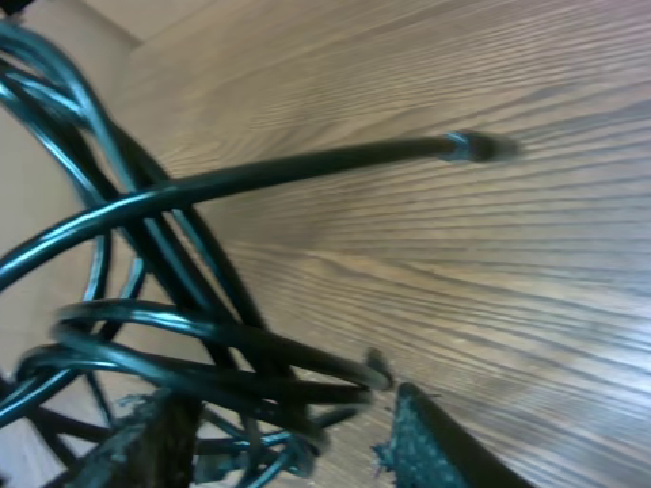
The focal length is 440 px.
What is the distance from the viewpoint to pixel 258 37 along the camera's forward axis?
0.54 meters

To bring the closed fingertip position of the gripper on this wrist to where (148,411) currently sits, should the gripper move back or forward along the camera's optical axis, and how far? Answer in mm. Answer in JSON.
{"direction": "back", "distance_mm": 23}

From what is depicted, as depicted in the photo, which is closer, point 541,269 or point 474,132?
point 541,269

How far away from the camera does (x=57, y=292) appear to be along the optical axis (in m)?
0.74

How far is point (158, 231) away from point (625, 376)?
221 mm

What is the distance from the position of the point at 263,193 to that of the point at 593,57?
28.2 cm

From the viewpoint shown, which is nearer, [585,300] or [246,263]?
[585,300]

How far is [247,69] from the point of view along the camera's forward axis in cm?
53.2

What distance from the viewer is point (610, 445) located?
0.21m

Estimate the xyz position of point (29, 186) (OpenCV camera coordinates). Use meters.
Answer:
(-0.552, -0.108, 0.782)

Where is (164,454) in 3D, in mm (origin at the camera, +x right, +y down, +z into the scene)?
(-26, 34, 69)

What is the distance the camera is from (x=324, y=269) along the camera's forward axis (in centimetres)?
35.1

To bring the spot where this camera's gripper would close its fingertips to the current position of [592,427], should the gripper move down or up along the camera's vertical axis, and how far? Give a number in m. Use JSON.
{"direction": "down", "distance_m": 0.052}

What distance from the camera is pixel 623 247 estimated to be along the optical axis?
22.6cm

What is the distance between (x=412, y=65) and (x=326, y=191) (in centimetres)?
12.2

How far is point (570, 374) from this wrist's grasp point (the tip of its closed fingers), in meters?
0.18

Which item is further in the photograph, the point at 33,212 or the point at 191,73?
the point at 33,212

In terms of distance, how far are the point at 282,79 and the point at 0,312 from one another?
2.244ft

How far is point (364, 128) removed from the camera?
0.37 meters

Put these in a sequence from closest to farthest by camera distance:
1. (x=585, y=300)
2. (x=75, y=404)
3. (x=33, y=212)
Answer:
(x=585, y=300)
(x=75, y=404)
(x=33, y=212)

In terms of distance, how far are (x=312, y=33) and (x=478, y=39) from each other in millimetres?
204

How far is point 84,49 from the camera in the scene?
83.4cm

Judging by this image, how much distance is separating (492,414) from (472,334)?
0.04 m

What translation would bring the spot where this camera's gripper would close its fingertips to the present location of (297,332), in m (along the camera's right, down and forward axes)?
(-0.017, 0.036, 0.254)

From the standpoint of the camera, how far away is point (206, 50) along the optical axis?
63.1 cm

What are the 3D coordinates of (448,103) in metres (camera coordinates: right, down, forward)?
(0.088, -0.101, 0.321)

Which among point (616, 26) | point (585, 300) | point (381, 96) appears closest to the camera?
point (585, 300)
